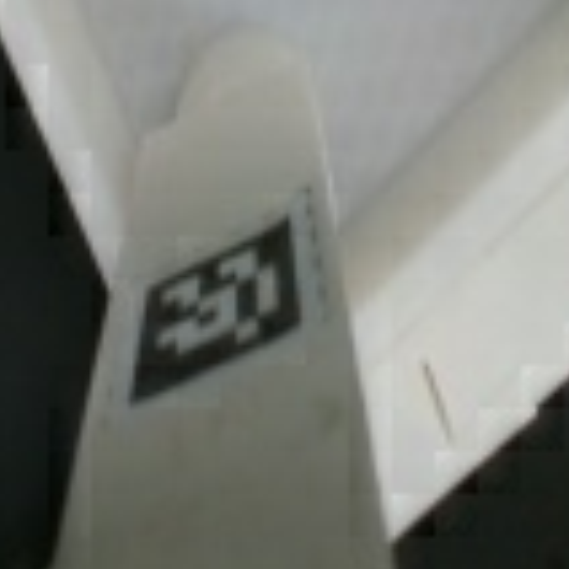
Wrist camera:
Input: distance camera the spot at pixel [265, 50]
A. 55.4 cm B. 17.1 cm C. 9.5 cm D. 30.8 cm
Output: B
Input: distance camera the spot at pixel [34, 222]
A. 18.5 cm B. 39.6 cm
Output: A
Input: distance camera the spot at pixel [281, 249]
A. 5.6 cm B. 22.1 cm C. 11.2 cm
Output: C
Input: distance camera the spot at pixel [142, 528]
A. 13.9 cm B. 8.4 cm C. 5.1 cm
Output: B
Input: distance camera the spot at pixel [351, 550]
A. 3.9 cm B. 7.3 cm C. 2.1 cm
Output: B
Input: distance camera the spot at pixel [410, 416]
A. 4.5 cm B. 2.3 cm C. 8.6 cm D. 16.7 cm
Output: D
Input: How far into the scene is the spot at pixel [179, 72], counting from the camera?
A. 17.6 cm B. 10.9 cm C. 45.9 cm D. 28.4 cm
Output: A
